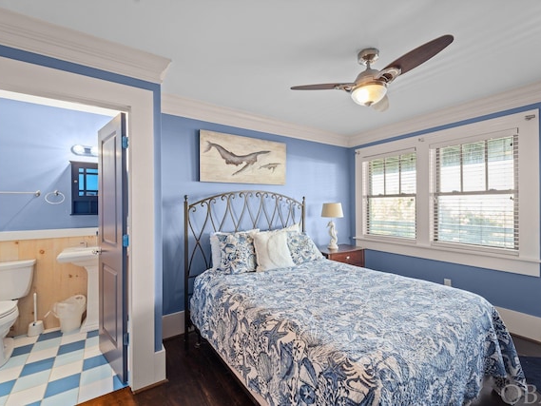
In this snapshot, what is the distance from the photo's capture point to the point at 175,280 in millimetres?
2928

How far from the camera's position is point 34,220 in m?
2.95

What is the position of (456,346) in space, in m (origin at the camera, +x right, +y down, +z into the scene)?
(1.01, 0.78, 1.46)

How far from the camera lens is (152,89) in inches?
83.9

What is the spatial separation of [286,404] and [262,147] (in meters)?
2.75

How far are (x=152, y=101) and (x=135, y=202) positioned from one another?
789 millimetres

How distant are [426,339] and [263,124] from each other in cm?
290

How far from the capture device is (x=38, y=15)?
1.63m

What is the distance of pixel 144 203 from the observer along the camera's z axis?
2.08 meters

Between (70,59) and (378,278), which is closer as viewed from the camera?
(70,59)

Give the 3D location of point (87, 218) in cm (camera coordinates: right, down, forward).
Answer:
(-213, 18, 323)

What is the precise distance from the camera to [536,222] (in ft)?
8.49

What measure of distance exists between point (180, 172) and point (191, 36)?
1454 millimetres

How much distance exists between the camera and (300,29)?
174cm

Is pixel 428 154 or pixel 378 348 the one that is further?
pixel 428 154

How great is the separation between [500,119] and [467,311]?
225cm

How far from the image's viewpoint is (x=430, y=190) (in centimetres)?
343

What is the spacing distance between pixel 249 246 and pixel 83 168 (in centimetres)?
212

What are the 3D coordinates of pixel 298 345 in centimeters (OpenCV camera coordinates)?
(14, 74, 140)

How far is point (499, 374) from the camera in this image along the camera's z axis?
1.74 metres

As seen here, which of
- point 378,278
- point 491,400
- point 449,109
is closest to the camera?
point 491,400

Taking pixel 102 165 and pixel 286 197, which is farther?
pixel 286 197

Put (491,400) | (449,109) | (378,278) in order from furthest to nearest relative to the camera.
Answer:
1. (449,109)
2. (378,278)
3. (491,400)
